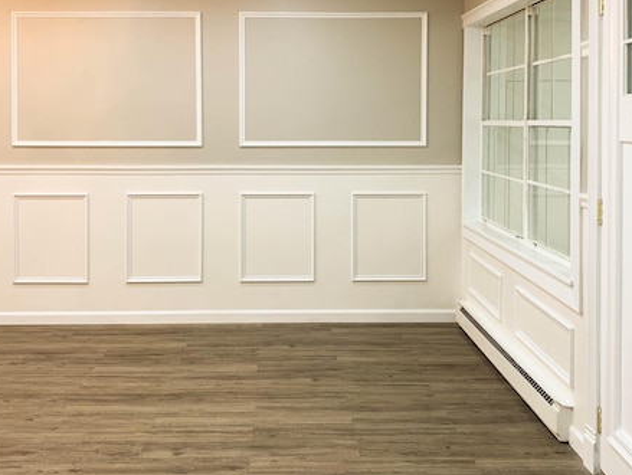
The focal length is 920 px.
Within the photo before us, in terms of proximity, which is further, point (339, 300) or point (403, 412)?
point (339, 300)

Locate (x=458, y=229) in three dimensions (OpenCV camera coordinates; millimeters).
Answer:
(965, -53, 6158)

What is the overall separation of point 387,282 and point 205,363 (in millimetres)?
1564

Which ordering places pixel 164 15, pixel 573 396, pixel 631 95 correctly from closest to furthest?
1. pixel 631 95
2. pixel 573 396
3. pixel 164 15

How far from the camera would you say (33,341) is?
574cm

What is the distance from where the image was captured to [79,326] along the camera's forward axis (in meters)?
6.17

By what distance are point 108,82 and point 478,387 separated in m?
3.18

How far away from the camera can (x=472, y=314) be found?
18.6ft

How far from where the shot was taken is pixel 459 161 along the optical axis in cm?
610

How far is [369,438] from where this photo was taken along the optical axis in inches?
152

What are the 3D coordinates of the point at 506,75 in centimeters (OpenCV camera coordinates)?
(112, -95, 532)

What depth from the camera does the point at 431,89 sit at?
19.8 ft

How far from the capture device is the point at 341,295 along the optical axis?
619cm

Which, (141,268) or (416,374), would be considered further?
(141,268)

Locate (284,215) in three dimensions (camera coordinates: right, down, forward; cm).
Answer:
(-21, -15, 615)

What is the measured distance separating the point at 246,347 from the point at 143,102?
1802 mm

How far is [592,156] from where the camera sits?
3366 mm

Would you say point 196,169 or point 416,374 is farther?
point 196,169

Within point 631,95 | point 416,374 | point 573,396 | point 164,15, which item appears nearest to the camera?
point 631,95

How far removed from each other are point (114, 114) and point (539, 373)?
132 inches

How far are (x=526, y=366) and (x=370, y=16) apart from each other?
9.00 feet

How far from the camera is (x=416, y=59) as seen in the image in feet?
19.8

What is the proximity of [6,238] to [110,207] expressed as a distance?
71 centimetres
